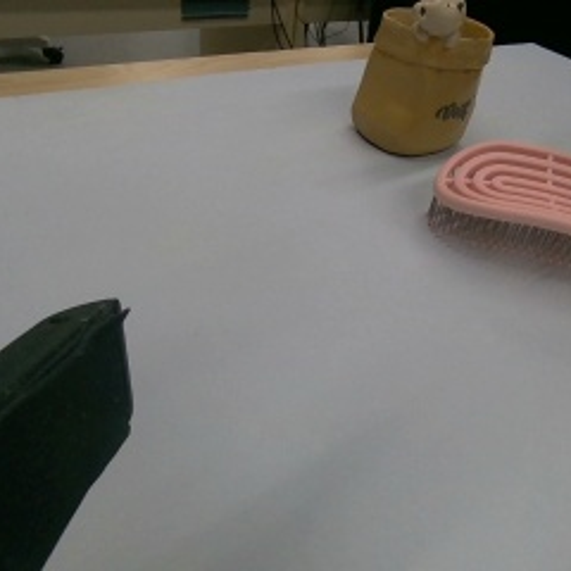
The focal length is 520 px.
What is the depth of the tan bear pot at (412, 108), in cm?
30.9
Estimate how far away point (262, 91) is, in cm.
40.5
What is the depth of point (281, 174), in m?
0.310
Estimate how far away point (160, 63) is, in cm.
47.4
